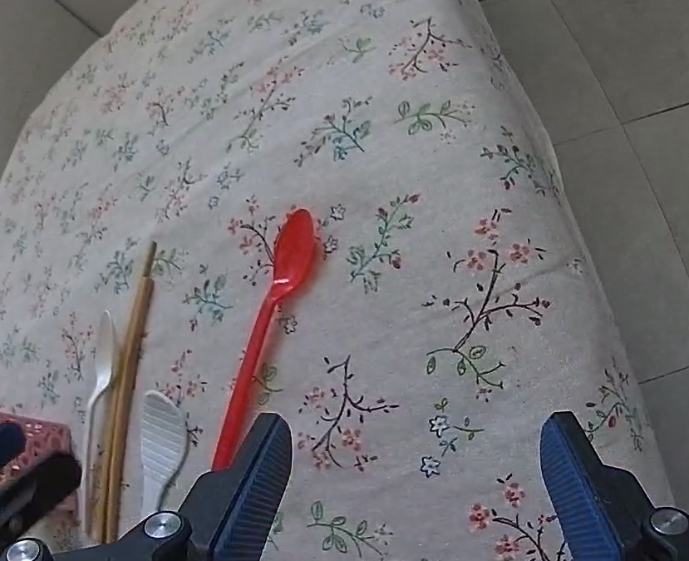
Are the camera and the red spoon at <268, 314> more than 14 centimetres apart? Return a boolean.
True

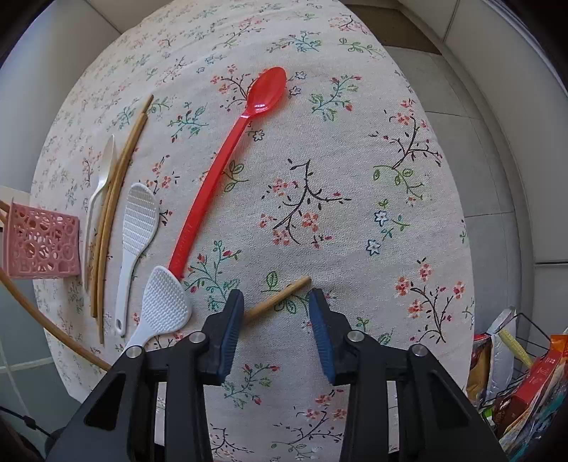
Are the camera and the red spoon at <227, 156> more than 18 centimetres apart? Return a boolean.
False

